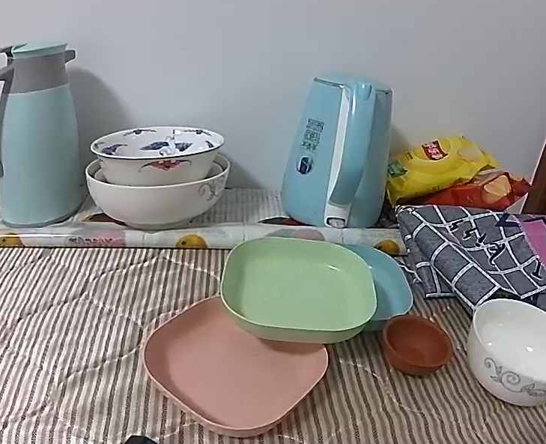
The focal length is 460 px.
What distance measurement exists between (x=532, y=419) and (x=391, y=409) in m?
0.145

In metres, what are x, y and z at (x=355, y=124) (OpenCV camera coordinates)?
(0.091, -0.114, 0.517)

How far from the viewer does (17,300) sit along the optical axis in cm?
45.4

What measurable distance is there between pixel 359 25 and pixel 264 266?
409 mm

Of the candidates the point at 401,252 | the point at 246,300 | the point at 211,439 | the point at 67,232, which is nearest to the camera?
the point at 211,439

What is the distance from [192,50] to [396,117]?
13.27 inches

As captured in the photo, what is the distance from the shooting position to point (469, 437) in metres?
0.341

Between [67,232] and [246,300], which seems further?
[67,232]

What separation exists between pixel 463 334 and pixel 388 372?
0.119m

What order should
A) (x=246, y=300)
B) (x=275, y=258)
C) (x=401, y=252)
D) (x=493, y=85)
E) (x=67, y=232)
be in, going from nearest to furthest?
(x=246, y=300) < (x=275, y=258) < (x=67, y=232) < (x=401, y=252) < (x=493, y=85)

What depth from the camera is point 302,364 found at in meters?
0.396

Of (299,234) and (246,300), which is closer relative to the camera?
(246,300)

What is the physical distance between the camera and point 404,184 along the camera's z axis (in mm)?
655

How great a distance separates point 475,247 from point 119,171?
455 millimetres

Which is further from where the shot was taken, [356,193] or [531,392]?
[356,193]

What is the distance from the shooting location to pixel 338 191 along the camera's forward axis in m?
0.555

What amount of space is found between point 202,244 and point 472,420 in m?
0.363

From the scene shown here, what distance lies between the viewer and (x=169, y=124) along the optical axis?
0.691 m

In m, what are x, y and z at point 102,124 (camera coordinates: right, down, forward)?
(-0.268, -0.158, 0.675)

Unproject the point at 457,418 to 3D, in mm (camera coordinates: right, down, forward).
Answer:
(162, 173, 357)

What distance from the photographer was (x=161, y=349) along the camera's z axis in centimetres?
39.1

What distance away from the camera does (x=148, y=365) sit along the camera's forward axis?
0.360 meters

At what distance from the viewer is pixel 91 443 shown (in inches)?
12.34
